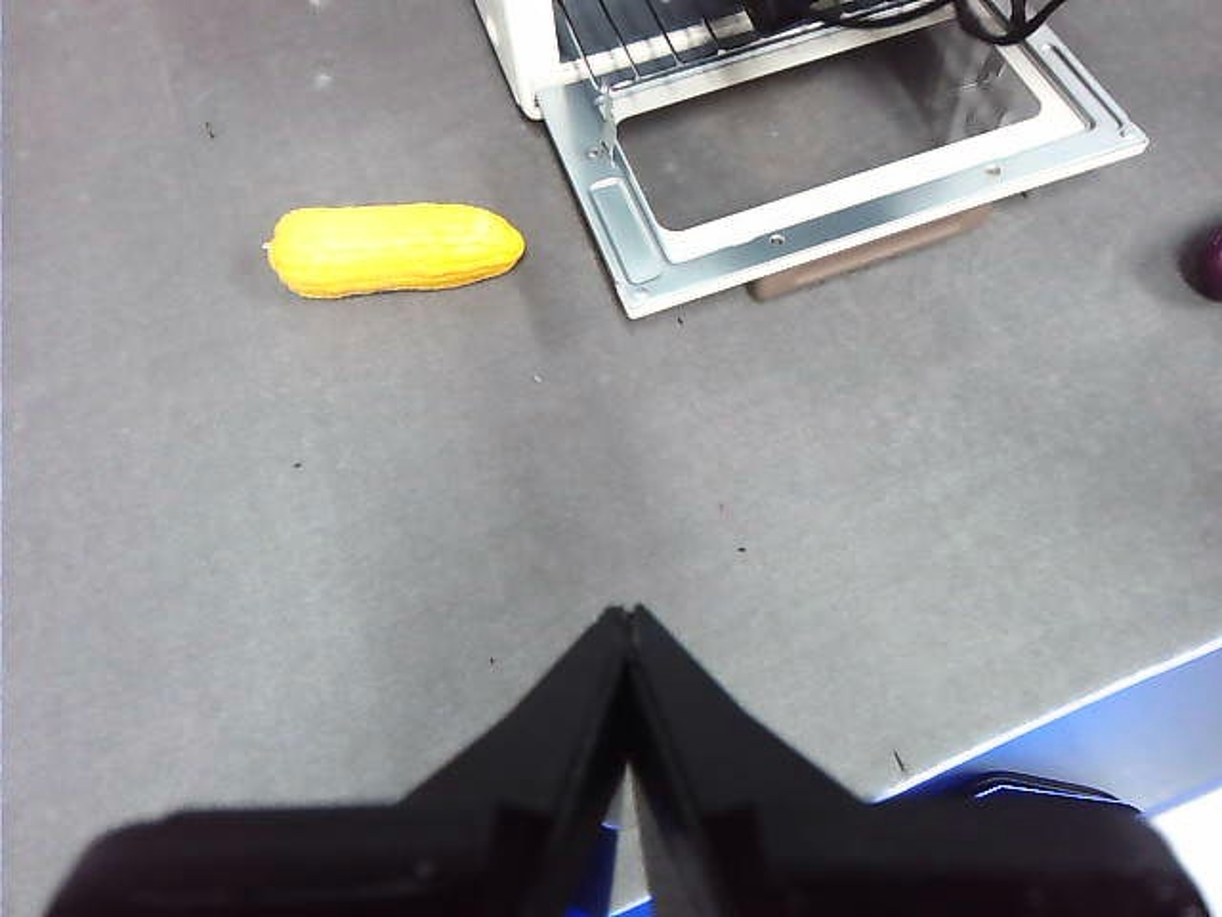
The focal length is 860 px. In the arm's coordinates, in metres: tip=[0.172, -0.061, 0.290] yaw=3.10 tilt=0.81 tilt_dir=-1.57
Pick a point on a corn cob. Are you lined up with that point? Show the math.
Corn cob: at (396, 251)
Spot straight below the gripper: (664, 815)
Error right in the picture ≈ -0.135 m
Error up in the picture ≈ 0.278 m
Picture right, in the arm's axes = (cos(yaw), sin(yaw)) = (cos(3.10), sin(3.10)) = (-0.999, 0.042)
Picture up, in the arm's axes = (-sin(yaw), cos(yaw)) = (-0.042, -0.999)
Move = error right · picture right + error up · picture up = -0.135 · (-0.999, 0.042) + 0.278 · (-0.042, -0.999) = (0.123, -0.283) m
Goal = tip + move = (0.172, -0.061) + (0.123, -0.283) = (0.295, -0.344) m
Distance to move = √(0.123² + (-0.283)²) = 0.309 m
Lined up (within 0.02 m)? 0.309 ≥ 0.02, so no
